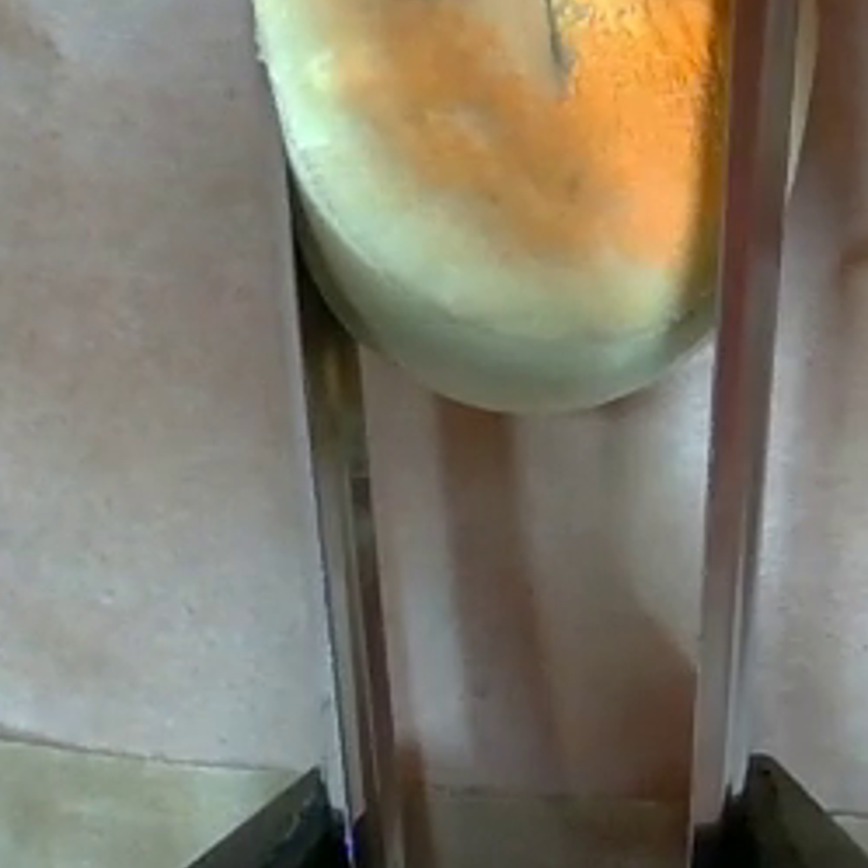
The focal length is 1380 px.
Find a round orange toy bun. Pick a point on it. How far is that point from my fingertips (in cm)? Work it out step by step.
Where the fingertips would meet: pixel (547, 791), depth ~ 14.9 cm
Round orange toy bun: pixel (493, 43), depth ~ 12.1 cm
Forward = object depth - fingertip depth = 12.1 - 14.9 = -2.8 cm
Right of the fingertips ~ -0.4 cm
Down from the fingertips ~ -6.9 cm
Total distance = sqrt(forward**2 + right**2 + down**2) = sqrt((-2.8)**2 + (-0.4)**2 + (-6.9)**2) = 7.5 cm
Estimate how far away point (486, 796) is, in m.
0.160
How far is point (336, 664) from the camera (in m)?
0.163
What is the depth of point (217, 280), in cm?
16.8
